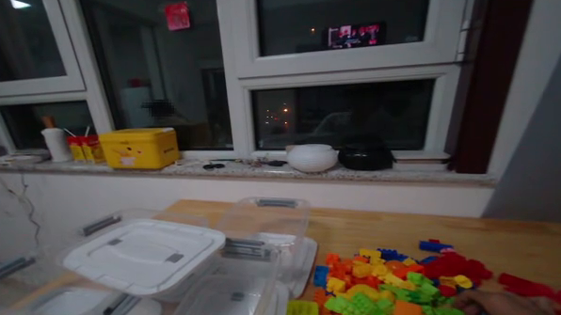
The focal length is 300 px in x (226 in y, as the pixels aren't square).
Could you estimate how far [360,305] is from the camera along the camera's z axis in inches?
16.52

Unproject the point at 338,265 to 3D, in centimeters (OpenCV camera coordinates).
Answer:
(10.5, 26.6, 54.8)

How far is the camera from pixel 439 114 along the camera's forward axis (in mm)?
881

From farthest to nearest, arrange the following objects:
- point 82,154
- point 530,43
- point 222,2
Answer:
point 82,154 → point 222,2 → point 530,43

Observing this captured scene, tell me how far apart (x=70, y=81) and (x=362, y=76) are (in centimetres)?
100.3

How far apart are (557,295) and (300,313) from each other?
0.397 metres

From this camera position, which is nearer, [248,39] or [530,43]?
[530,43]

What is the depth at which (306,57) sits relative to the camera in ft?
2.871

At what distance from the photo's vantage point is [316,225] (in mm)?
776

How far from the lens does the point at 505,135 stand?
2.413ft

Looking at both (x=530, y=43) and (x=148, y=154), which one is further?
(x=148, y=154)

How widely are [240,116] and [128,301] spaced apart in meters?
0.772

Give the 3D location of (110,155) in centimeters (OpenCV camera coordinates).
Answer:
(-56.4, -0.7, 95.2)

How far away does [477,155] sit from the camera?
76.8 centimetres

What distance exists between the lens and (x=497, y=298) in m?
0.387

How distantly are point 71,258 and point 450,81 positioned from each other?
972 mm

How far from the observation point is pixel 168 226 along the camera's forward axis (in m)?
0.519

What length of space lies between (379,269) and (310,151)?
445 mm

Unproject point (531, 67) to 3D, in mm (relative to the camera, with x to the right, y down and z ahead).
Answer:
(496, -237, 680)

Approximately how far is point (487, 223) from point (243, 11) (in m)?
0.972

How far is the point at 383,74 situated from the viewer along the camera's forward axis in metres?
0.890

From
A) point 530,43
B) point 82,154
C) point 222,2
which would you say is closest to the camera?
point 530,43
